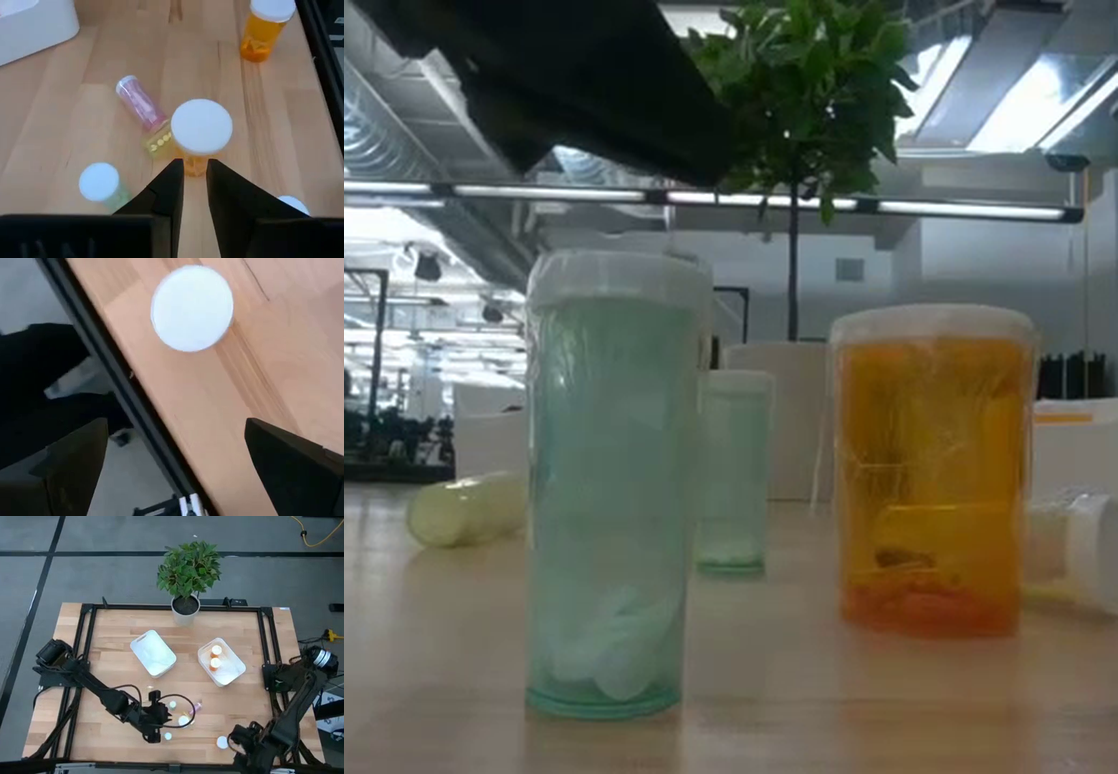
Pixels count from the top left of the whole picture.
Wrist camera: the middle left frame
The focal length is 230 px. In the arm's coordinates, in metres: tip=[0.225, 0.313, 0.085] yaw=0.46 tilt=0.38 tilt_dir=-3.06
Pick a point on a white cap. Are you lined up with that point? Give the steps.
White cap: at (192, 307)
Going straight down, the gripper lands at: (211, 386)
Error right in the picture ≈ -0.004 m
Error up in the picture ≈ 0.057 m
Picture right, in the arm's axes = (cos(yaw), sin(yaw)) = (cos(0.46), sin(0.46)) = (0.896, 0.444)
Picture up, in the arm's axes = (-sin(yaw), cos(yaw)) = (-0.444, 0.896)
Move = error right * picture right + error up * picture up = -0.004 * (0.896, 0.444) + 0.057 * (-0.444, 0.896) = (-0.029, 0.049) m
Target = tip + move = (0.225, 0.313) + (-0.029, 0.049) = (0.196, 0.362) m
Length of the move = sqrt((-0.029)^2 + 0.049^2) = 0.057 m
Lined up (within 0.02 m)? 0.057 >= 0.02, so no
